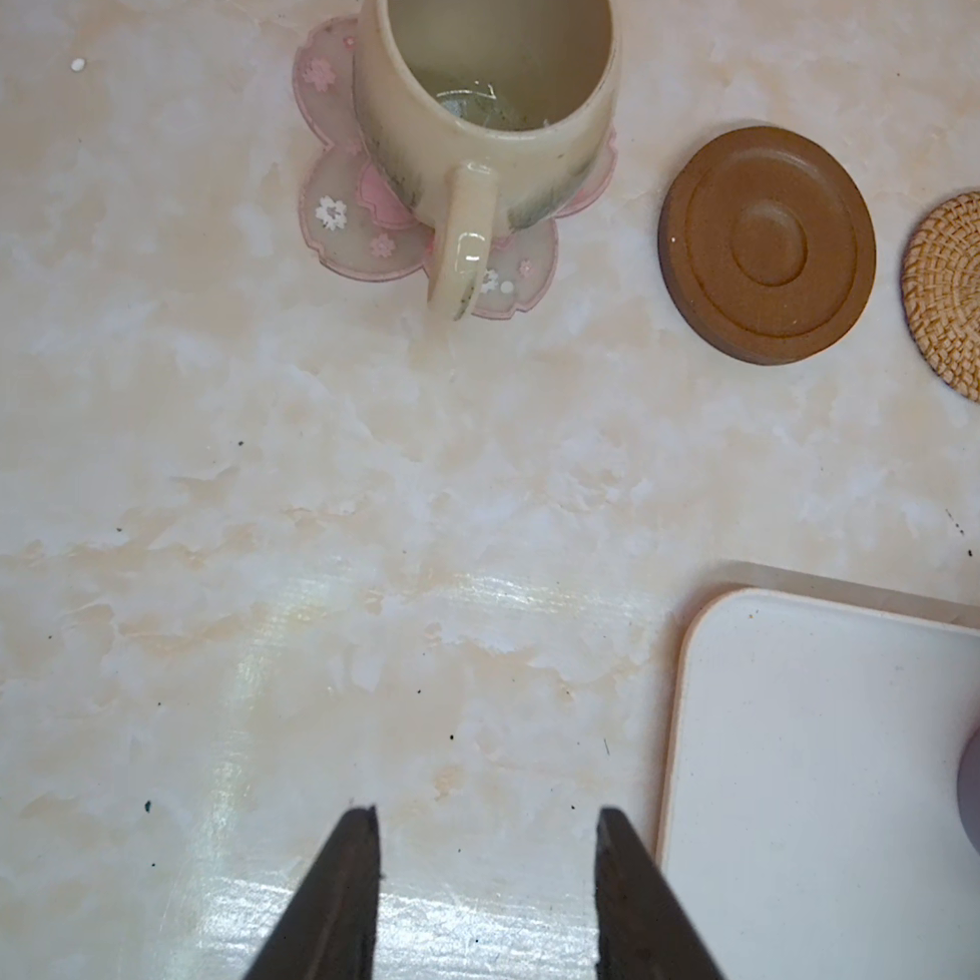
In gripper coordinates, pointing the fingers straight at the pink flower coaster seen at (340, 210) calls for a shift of 6.1 cm left and 4.4 cm up.
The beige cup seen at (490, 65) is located 28.9 cm from the end effector's fingertips.
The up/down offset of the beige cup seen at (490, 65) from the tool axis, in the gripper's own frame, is 9.8 cm up.
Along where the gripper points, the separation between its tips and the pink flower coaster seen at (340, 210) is 25.9 cm.
